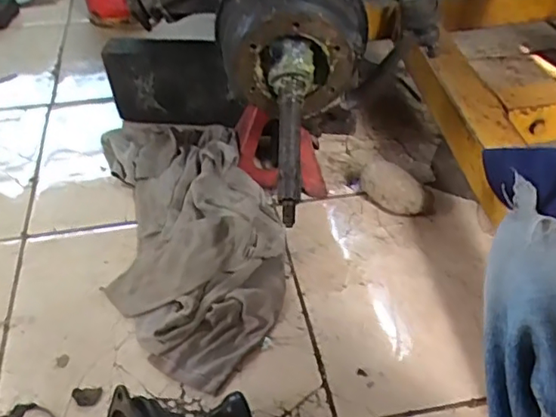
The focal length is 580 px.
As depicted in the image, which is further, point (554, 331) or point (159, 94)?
point (159, 94)

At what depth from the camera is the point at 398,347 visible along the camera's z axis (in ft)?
2.486

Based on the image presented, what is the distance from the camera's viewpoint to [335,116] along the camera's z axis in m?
0.770

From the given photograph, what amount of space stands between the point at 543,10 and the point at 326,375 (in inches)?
30.18

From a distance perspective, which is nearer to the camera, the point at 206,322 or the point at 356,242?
the point at 206,322

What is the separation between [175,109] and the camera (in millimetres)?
1065

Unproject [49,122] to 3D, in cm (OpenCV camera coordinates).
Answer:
(-43.1, -16.3, 109.8)

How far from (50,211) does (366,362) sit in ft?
1.742

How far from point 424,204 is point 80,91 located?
70.9cm

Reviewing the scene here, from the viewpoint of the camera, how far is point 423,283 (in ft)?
2.708

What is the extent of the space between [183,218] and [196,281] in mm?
127

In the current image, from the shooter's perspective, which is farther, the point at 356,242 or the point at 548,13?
the point at 548,13

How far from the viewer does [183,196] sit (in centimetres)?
90.3

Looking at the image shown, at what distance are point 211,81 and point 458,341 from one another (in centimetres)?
59.5

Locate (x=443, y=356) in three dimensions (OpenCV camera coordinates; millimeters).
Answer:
(212, 191, 749)

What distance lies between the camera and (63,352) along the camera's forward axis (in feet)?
2.405

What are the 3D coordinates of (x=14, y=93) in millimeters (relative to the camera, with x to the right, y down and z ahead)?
(-530, -232, 1173)

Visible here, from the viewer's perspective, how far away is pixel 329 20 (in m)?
0.642

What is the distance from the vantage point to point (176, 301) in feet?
2.563

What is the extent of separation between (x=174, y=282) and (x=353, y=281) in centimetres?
25.5

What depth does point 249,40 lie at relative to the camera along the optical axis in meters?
0.659

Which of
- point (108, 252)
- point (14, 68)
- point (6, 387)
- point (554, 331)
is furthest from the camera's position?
point (14, 68)

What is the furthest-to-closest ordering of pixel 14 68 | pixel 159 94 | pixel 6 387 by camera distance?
pixel 14 68, pixel 159 94, pixel 6 387
